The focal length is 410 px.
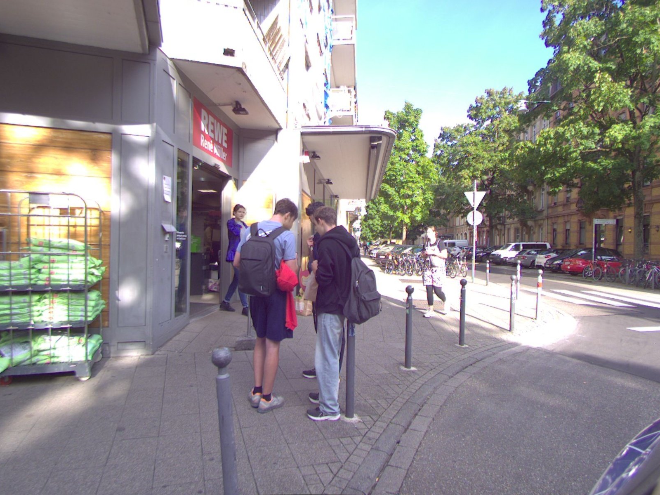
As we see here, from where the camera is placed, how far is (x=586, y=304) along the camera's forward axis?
10.7 metres

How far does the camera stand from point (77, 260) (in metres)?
3.80

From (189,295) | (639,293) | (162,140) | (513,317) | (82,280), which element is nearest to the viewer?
(82,280)

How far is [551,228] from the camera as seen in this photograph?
42.0 metres

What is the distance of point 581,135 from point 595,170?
198cm

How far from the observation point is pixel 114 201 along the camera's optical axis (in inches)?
179

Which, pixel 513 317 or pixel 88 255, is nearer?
pixel 88 255

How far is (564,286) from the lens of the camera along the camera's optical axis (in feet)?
51.2

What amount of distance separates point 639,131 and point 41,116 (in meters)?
22.2

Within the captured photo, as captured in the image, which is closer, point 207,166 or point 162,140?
point 162,140

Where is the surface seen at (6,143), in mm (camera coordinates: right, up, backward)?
(-3433, 1064, -4173)

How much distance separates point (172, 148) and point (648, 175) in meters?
27.7

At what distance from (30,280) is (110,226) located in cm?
111

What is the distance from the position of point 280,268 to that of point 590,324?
7.03 metres

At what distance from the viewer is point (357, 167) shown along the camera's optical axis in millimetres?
12381

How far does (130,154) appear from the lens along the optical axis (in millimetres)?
4586

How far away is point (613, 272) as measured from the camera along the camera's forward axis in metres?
20.0

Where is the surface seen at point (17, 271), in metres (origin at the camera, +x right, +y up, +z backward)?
(-2.81, -0.21, -3.55)

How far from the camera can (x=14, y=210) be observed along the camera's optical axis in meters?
4.07

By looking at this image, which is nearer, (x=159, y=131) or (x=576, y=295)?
(x=159, y=131)

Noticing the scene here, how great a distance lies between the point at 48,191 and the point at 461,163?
4654 centimetres

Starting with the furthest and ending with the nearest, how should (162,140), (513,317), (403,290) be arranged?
1. (403,290)
2. (513,317)
3. (162,140)

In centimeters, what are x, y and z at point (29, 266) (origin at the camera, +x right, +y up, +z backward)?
(-274, -17, -361)
